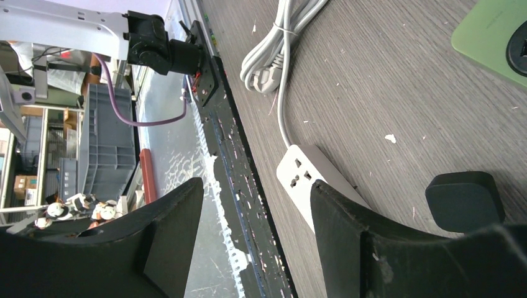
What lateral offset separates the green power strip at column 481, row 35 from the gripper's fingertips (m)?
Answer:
Roughly 0.137 meters right for the green power strip at column 481, row 35.
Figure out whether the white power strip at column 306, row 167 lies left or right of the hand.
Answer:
Going by the photo, right.
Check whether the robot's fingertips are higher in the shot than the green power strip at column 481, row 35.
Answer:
No.
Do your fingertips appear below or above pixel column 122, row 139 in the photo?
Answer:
The fingertips appear below pixel column 122, row 139 in the photo.
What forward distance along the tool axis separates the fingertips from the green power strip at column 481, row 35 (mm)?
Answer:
75 millimeters or so.
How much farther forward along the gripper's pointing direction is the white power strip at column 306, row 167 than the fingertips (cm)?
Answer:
8.1 centimeters along the approach axis.
